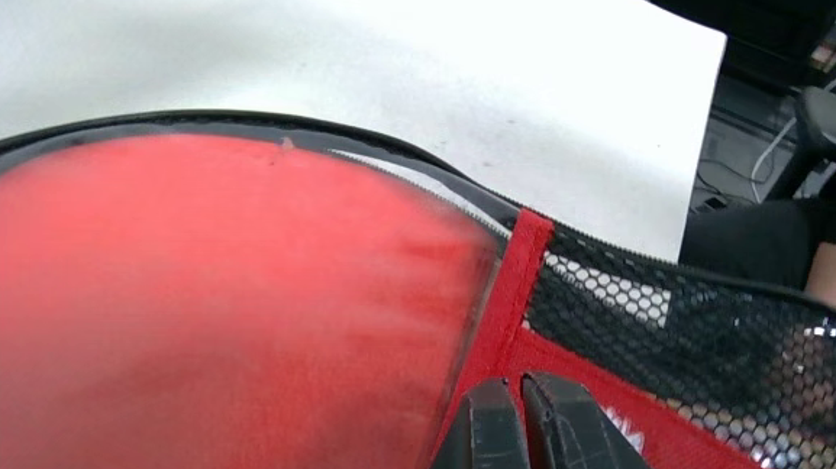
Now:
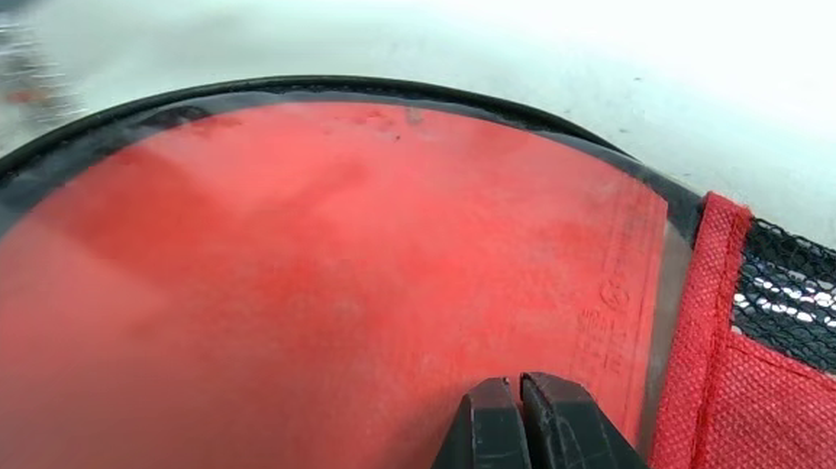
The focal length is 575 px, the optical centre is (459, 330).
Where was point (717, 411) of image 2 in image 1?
hidden
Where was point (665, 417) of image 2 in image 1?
hidden
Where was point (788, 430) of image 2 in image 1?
hidden
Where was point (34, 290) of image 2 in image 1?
out of view
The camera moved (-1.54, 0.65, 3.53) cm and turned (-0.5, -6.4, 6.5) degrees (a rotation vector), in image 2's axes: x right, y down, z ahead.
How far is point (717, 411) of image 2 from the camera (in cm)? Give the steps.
In image 1: hidden, so can't triangulate
Estimated depth: about 11.1 cm
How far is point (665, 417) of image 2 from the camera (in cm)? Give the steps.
In image 1: hidden, so can't triangulate
Estimated depth: about 10.9 cm
